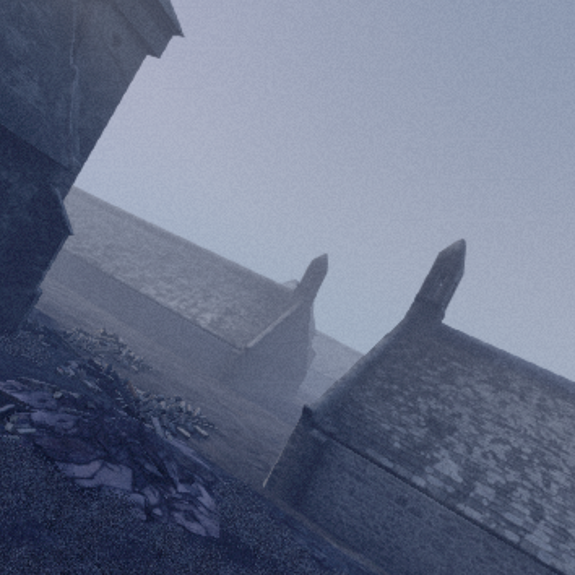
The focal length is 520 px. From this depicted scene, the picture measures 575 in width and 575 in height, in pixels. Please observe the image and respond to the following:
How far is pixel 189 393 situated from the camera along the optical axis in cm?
2799

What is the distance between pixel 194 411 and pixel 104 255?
28.3 meters

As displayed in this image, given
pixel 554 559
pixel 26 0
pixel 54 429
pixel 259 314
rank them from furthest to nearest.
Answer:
pixel 259 314 → pixel 26 0 → pixel 554 559 → pixel 54 429

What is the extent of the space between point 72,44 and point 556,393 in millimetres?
24287

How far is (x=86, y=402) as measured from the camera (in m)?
14.9

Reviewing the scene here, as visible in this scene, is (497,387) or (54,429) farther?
(497,387)

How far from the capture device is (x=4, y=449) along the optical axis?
10.8 m

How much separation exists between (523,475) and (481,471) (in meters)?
1.47

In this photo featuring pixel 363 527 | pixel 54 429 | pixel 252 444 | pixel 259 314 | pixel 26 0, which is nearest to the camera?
pixel 54 429

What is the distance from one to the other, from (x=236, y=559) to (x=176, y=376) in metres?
20.1

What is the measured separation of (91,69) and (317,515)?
1982 cm

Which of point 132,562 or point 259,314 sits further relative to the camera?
point 259,314

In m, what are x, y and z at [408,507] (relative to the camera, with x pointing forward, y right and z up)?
(17.05, 3.96, -7.27)

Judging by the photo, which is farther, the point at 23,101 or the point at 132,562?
the point at 23,101

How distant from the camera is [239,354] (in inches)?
1495

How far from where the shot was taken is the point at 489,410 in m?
20.2

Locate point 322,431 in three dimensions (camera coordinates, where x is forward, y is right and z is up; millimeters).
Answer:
(18531, 1230, -5177)

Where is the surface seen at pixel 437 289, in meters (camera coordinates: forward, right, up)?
(25.97, 7.42, -0.17)

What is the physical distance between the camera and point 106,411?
50.3ft

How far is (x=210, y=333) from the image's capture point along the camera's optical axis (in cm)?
3953

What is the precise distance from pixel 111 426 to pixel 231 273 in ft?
109

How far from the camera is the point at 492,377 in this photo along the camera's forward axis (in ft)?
71.6

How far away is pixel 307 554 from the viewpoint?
13.5 m
